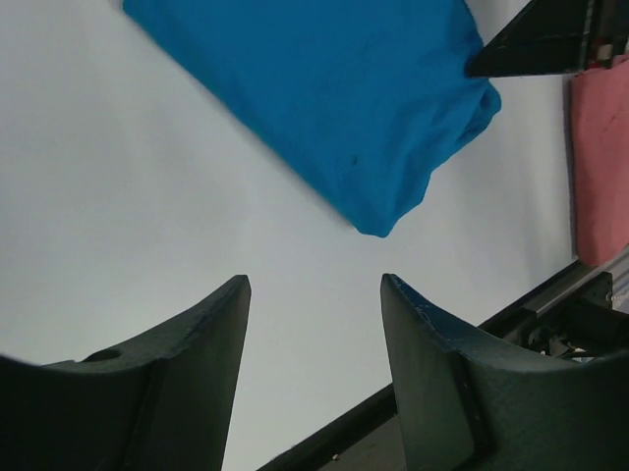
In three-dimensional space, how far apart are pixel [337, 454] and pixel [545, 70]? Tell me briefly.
Estimated: 37.2 centimeters.
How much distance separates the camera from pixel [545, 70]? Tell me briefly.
Close to 28.7 centimeters.
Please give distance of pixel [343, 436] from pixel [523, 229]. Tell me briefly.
Around 30.5 centimeters, point to point.
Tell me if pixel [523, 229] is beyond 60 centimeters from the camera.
no
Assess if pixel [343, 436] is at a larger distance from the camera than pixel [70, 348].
yes
